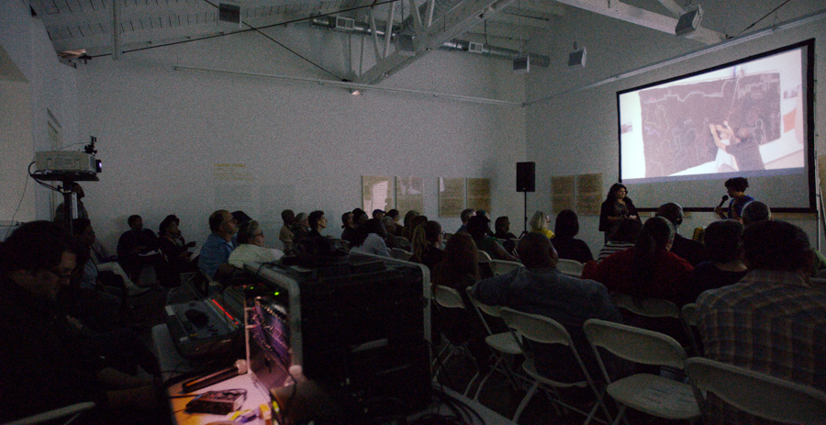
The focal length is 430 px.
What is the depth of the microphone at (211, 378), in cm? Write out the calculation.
Opposite edges: (182, 387), (247, 364)
Physical span parallel to the image plane: about 22.8 cm
Span in pixels = sqrt((247 - 182)^2 + (387 - 364)^2) = 69 px
Depth = focal length * physical span / span in pixels = 430 * 22.8 / 69 = 142.1 cm
